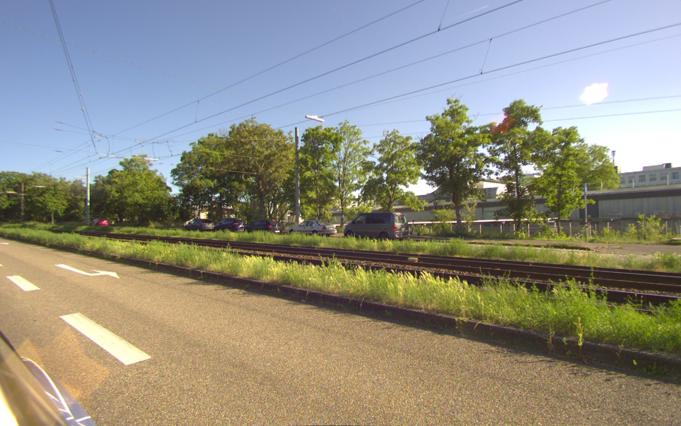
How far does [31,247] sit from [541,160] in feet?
106

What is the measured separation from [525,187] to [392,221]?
449 inches

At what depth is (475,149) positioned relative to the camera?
2330 centimetres

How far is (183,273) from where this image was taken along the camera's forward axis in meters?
9.19

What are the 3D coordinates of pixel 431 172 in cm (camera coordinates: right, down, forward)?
(686, -268, 2511)

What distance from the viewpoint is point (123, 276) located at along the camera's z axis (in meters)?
9.38

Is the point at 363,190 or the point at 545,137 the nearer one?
the point at 545,137

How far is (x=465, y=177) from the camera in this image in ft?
81.9

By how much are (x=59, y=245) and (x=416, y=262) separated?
59.7ft

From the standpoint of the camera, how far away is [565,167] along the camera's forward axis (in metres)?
24.3

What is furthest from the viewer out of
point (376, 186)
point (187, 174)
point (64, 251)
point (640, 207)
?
point (187, 174)

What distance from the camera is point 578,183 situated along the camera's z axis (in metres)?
24.5

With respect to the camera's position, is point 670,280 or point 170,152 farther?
point 170,152

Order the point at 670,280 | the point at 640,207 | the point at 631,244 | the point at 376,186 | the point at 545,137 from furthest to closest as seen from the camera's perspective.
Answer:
1. the point at 640,207
2. the point at 376,186
3. the point at 545,137
4. the point at 631,244
5. the point at 670,280

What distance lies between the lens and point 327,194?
39.1 m

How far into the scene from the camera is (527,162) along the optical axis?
84.9 feet

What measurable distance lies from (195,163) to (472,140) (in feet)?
117

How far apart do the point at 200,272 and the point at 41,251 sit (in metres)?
14.5

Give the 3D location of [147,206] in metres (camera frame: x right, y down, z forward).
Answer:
(-34.88, -0.95, 65.59)

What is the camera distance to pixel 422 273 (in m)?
9.03

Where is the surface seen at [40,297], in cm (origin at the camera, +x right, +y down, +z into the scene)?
(-568, 161, 682)

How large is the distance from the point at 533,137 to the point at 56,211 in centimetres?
9257

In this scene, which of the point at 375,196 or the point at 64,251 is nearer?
the point at 64,251
